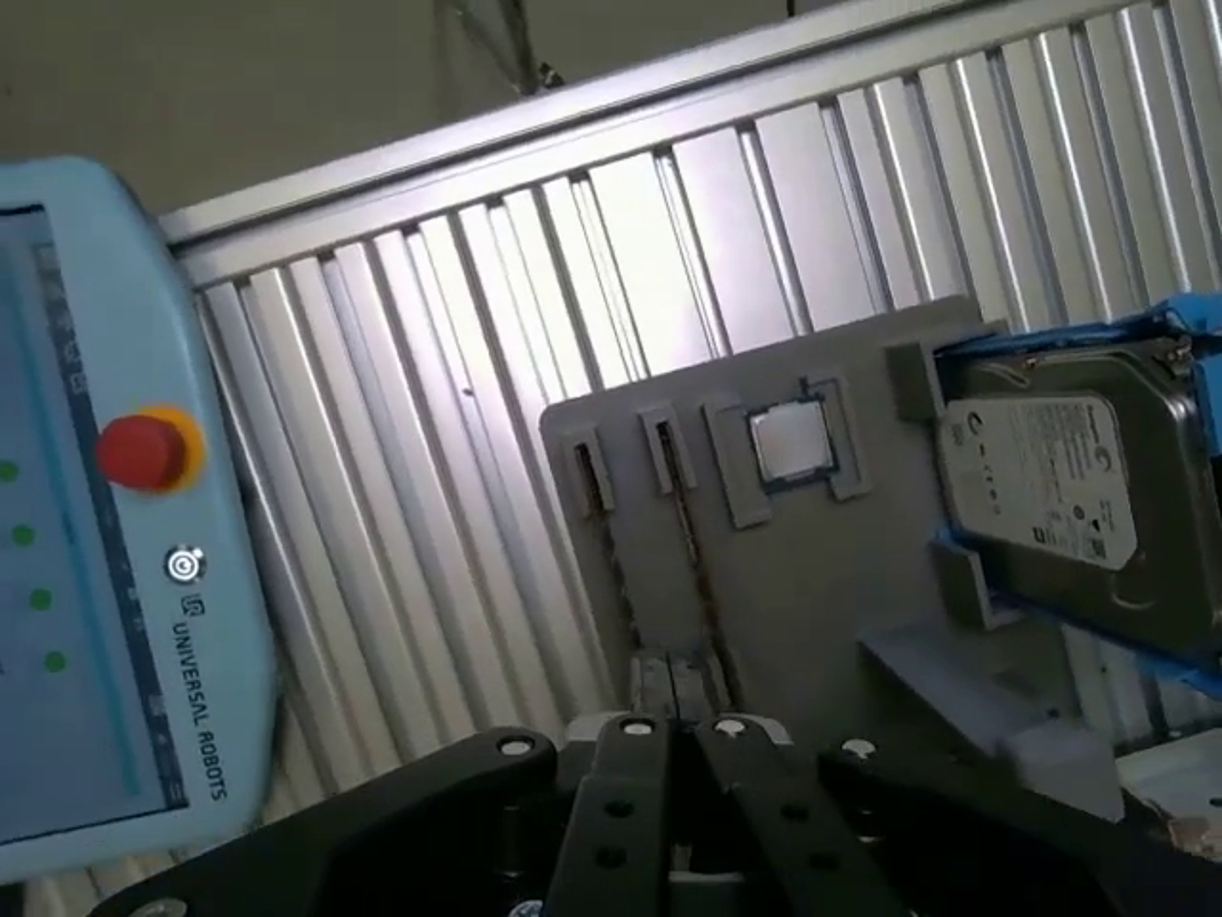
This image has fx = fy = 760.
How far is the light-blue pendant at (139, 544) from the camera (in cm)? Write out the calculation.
True span: about 27.6 cm
Edges: (139, 205), (139, 853)
Apparent span = 853 - 205 = 648 px
Distance from the camera = focal length * true span / apparent span = 760 * 27.6 / 648 = 32.4 cm
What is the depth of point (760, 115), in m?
0.341
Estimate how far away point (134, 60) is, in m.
1.093
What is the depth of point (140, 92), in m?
1.096
